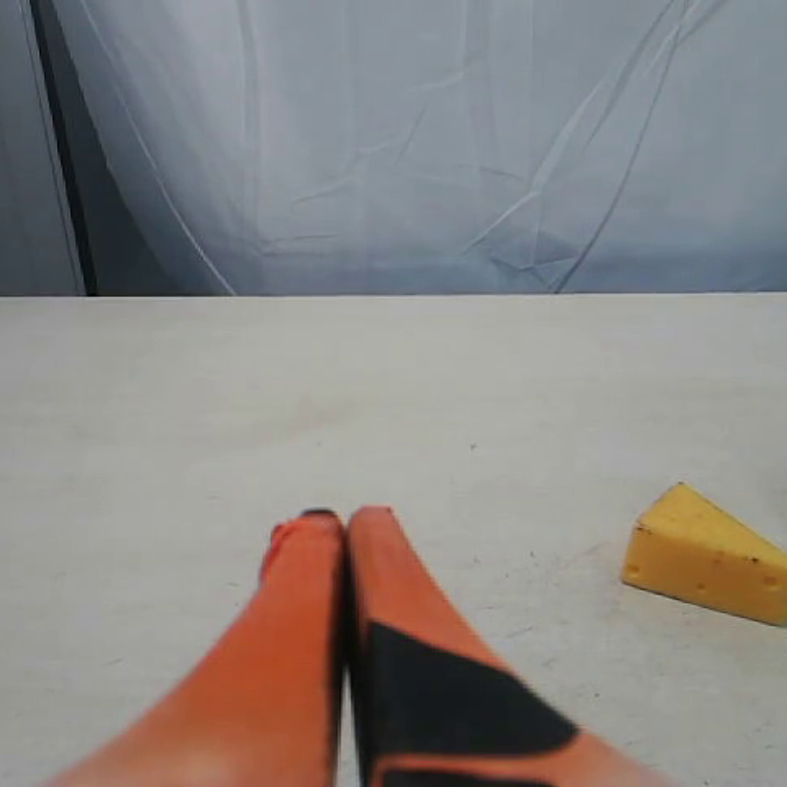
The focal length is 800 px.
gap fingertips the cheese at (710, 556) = 29 centimeters
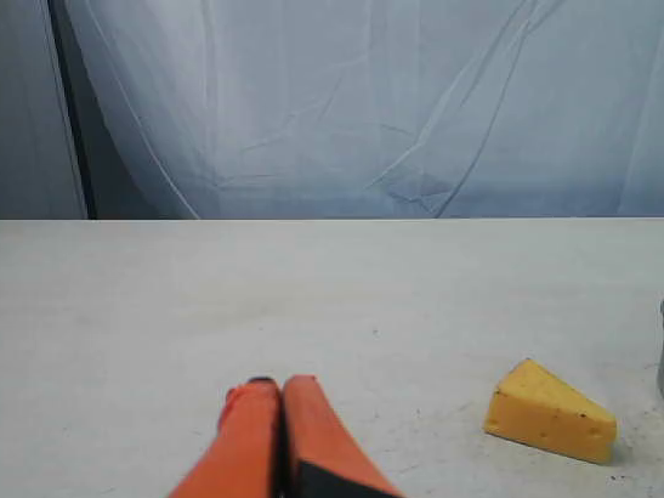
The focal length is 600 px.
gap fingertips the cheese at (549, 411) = 29 centimeters
